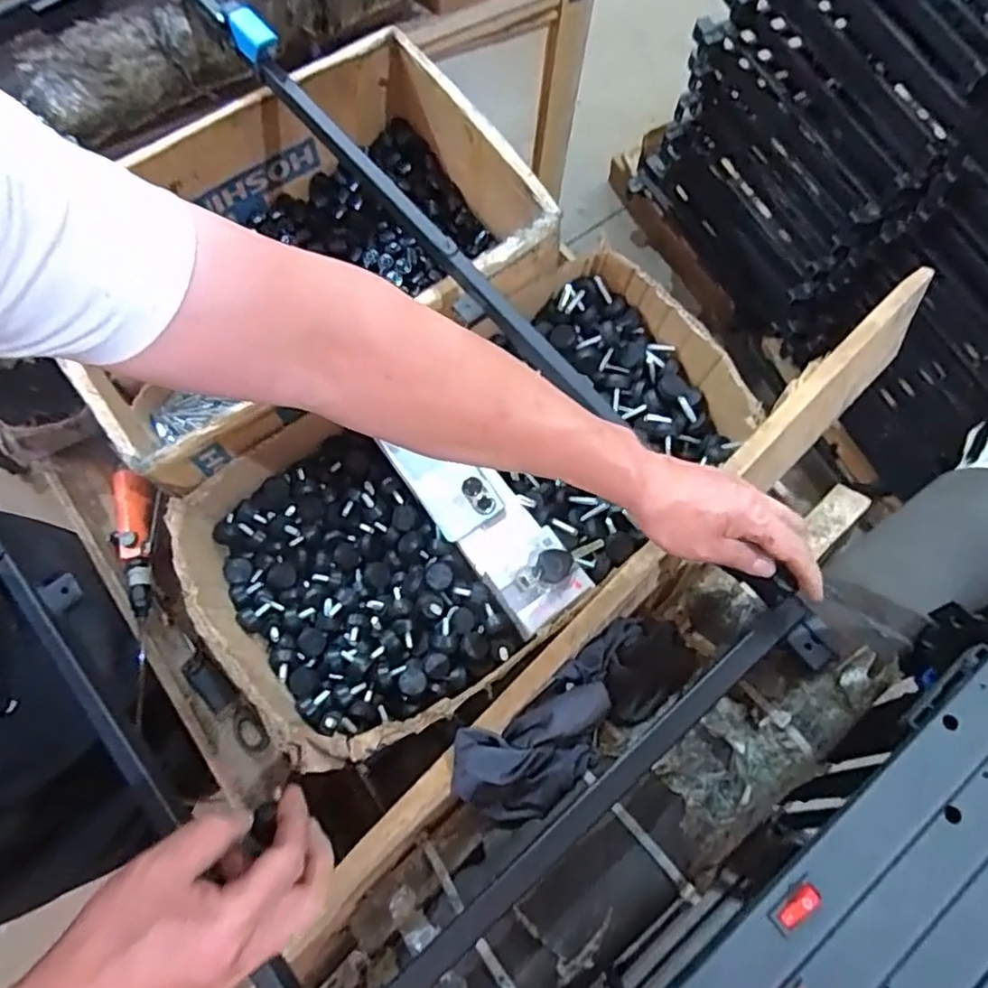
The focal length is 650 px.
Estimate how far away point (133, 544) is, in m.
0.75
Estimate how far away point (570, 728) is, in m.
0.52
